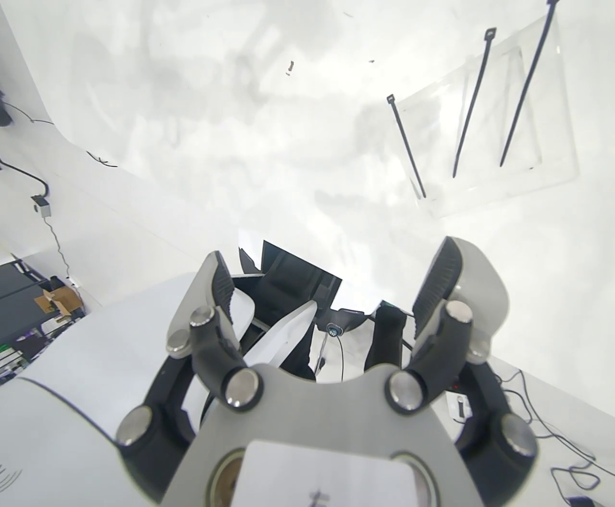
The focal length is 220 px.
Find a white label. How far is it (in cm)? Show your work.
Position in the image: (278, 474)
Endpoints: (239, 473), (413, 473)
Apparent size = 413 − 239 = 174 px
Actual size ≈ 3.8 cm
Distance from the camera = focal length × actual size ÷ apparent size = 220 × 3.8 ÷ 174 = 4.8 cm
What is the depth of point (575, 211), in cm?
16.7
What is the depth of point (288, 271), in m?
0.703
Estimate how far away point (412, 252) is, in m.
0.233
